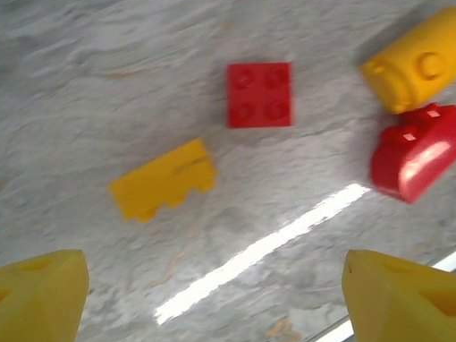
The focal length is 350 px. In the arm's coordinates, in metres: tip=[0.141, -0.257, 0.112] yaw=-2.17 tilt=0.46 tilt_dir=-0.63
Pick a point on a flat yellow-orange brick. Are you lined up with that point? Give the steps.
Flat yellow-orange brick: pixel (163, 180)
Going straight down, the gripper lands at: (212, 204)
Offset right in the picture ≈ -0.023 m
Offset up in the picture ≈ 0.016 m
Picture right, in the arm's axes = (cos(yaw), sin(yaw)) = (cos(-2.17), sin(-2.17)) = (-0.564, -0.826)
Picture up, in the arm's axes = (-sin(yaw), cos(yaw)) = (0.826, -0.564)
Move = offset right * picture right + offset up * picture up = -0.023 * (-0.564, -0.826) + 0.016 * (0.826, -0.564) = (0.026, 0.010) m
Goal = tip + move = (0.141, -0.257) + (0.026, 0.010) = (0.167, -0.247) m
Distance to move = sqrt(0.026^2 + 0.010^2) = 0.028 m
Lined up (within 0.02 m)? 0.028 >= 0.02, so no
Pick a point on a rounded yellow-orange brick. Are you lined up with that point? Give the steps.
Rounded yellow-orange brick: pixel (427, 58)
Going straight down, the gripper lands at: (212, 204)
Offset right in the picture ≈ 0.098 m
Offset up in the picture ≈ 0.072 m
Picture right, in the arm's axes = (cos(yaw), sin(yaw)) = (cos(-2.17), sin(-2.17)) = (-0.564, -0.826)
Picture up, in the arm's axes = (-sin(yaw), cos(yaw)) = (0.826, -0.564)
Move = offset right * picture right + offset up * picture up = 0.098 * (-0.564, -0.826) + 0.072 * (0.826, -0.564) = (0.004, -0.122) m
Goal = tip + move = (0.141, -0.257) + (0.004, -0.122) = (0.145, -0.379) m
Distance to move = sqrt(0.004^2 + (-0.122)^2) = 0.122 m
Lined up (within 0.02 m)? 0.122 >= 0.02, so no
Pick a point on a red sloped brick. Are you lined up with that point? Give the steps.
Red sloped brick: pixel (423, 150)
Going straight down, the gripper lands at: (212, 204)
Offset right in the picture ≈ 0.096 m
Offset up in the picture ≈ 0.029 m
Picture right, in the arm's axes = (cos(yaw), sin(yaw)) = (cos(-2.17), sin(-2.17)) = (-0.564, -0.826)
Picture up, in the arm's axes = (-sin(yaw), cos(yaw)) = (0.826, -0.564)
Move = offset right * picture right + offset up * picture up = 0.096 * (-0.564, -0.826) + 0.029 * (0.826, -0.564) = (-0.030, -0.096) m
Goal = tip + move = (0.141, -0.257) + (-0.030, -0.096) = (0.111, -0.353) m
Distance to move = sqrt((-0.030)^2 + (-0.096)^2) = 0.101 m
Lined up (within 0.02 m)? 0.101 >= 0.02, so no
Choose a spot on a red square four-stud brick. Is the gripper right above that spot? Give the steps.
Red square four-stud brick: pixel (259, 94)
Going straight down, the gripper lands at: (212, 204)
Offset right in the picture ≈ 0.023 m
Offset up in the picture ≈ 0.057 m
Picture right, in the arm's axes = (cos(yaw), sin(yaw)) = (cos(-2.17), sin(-2.17)) = (-0.564, -0.826)
Picture up, in the arm's axes = (-sin(yaw), cos(yaw)) = (0.826, -0.564)
Move = offset right * picture right + offset up * picture up = 0.023 * (-0.564, -0.826) + 0.057 * (0.826, -0.564) = (0.034, -0.051) m
Goal = tip + move = (0.141, -0.257) + (0.034, -0.051) = (0.175, -0.308) m
Distance to move = sqrt(0.034^2 + (-0.051)^2) = 0.061 m
Lined up (within 0.02 m)? 0.061 >= 0.02, so no
